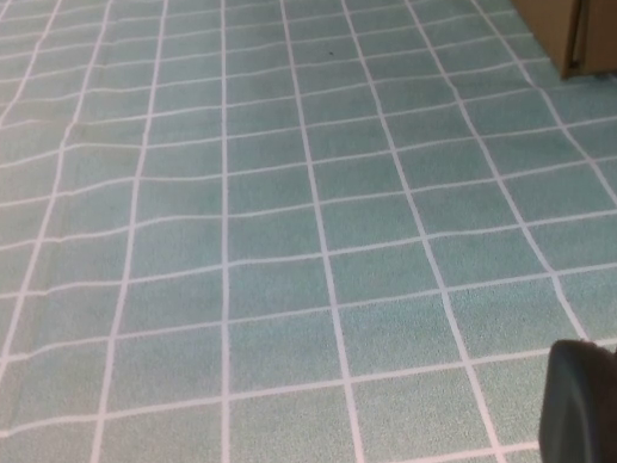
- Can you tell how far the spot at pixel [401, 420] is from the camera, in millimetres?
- 270 mm
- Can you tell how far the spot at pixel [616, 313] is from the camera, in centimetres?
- 30.0 cm
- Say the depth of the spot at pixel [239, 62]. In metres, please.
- 0.516 m
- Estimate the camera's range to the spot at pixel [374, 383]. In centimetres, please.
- 28.4 cm
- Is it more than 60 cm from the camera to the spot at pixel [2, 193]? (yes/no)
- no
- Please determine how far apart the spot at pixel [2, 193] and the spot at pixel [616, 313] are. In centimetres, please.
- 32.7 cm
